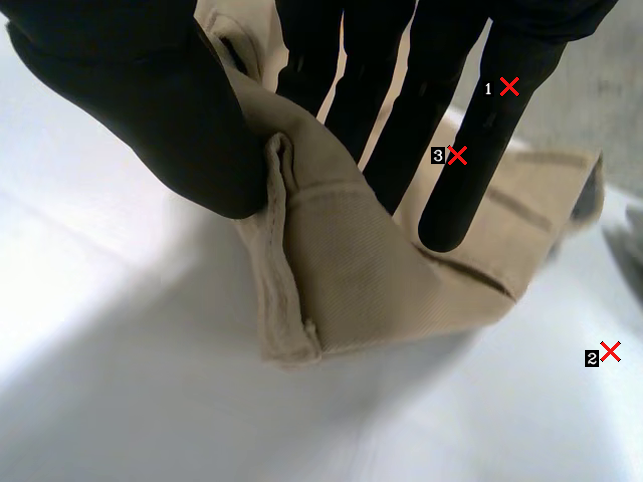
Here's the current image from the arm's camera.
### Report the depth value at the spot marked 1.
0.10 m.

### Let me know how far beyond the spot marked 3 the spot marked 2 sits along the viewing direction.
0.12 m.

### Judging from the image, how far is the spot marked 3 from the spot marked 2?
0.20 m.

